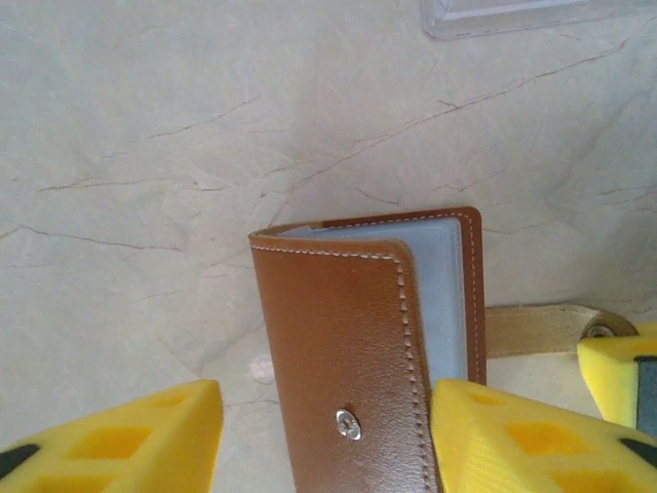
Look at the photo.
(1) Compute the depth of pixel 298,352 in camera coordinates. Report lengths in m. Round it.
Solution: Looks like 0.12 m.
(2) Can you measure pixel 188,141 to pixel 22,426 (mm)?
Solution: ~141 mm
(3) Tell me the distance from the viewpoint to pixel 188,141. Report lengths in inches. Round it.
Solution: 6 in from the camera.
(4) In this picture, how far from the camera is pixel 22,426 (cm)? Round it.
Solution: That's 17 cm.
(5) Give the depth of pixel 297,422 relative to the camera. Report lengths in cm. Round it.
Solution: Roughly 13 cm.
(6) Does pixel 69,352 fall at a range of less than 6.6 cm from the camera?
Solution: No
